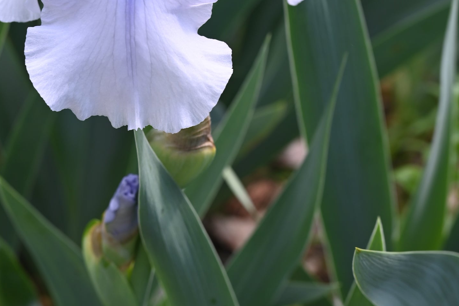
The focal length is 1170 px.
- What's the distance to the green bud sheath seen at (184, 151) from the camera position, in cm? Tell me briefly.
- Roughly 42.7 cm.
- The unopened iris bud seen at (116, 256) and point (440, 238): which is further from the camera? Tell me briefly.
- Looks like point (440, 238).
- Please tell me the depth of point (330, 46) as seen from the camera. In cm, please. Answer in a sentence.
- Point (330, 46) sits about 52.9 cm away.
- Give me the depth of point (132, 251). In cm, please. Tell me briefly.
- Roughly 45.1 cm.
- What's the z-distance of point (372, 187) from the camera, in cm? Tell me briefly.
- Depth: 56.2 cm.
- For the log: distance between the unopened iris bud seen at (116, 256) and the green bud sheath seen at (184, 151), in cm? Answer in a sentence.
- They're about 5.1 cm apart.
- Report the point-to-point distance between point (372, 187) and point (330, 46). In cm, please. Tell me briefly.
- Close to 7.8 cm.
